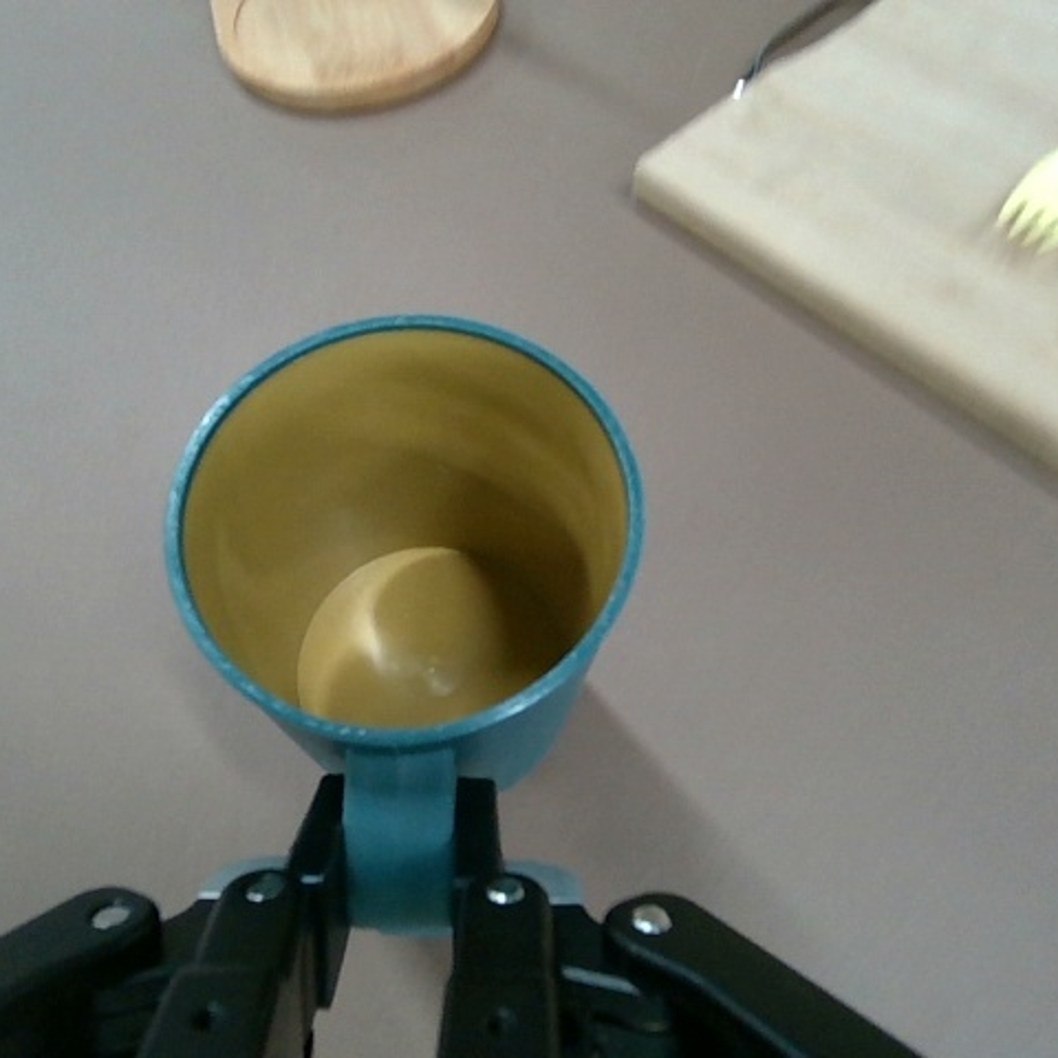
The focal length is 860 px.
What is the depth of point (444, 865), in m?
0.127
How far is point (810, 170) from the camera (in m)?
0.314
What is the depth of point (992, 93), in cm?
32.2
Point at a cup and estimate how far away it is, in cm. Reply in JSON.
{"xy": [404, 508], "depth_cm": 20.2}
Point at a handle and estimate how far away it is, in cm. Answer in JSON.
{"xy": [400, 794], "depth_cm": 12.9}
